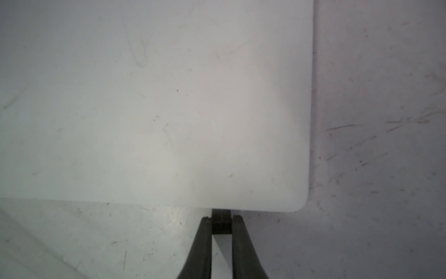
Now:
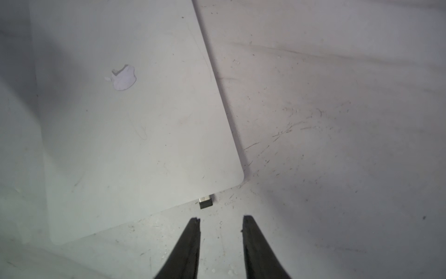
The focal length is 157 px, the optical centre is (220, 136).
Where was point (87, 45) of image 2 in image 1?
out of view
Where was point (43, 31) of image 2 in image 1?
out of view
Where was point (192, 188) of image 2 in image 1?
[220, 170]
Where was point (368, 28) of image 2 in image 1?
out of view
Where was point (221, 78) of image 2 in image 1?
out of view
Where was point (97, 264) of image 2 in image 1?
[46, 234]
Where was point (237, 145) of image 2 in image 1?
[316, 118]
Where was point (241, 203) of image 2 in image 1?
[293, 218]
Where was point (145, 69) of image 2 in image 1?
out of view
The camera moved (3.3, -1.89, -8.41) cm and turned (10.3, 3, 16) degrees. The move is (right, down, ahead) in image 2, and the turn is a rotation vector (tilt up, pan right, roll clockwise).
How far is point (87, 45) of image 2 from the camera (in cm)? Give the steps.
In image 1: out of view, so can't triangulate
Depth ≈ 20.0 cm
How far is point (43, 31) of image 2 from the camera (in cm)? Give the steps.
In image 1: out of view, so can't triangulate
Depth ≈ 21.0 cm
